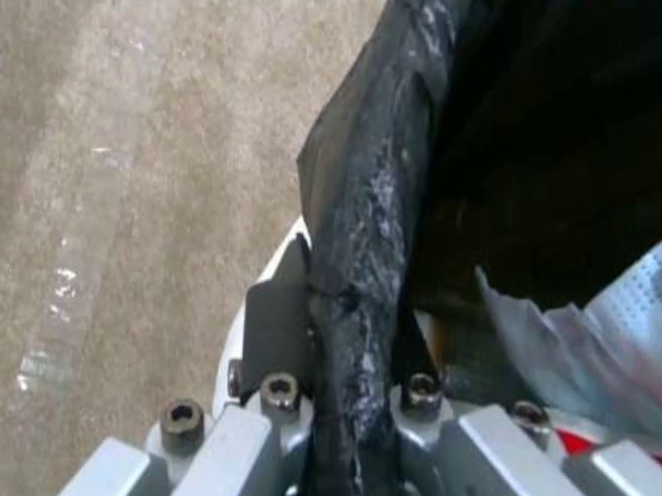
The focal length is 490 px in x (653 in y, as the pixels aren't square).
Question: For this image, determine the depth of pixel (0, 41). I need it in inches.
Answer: roughly 21.2 in

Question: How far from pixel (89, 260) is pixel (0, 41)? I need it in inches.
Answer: roughly 9.6 in

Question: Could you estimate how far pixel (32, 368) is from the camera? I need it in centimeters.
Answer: roughly 42.6 cm

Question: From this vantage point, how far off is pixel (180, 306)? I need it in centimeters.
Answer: roughly 50.1 cm

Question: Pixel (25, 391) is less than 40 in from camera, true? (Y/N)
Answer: Y

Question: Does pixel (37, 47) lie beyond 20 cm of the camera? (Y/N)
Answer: Y

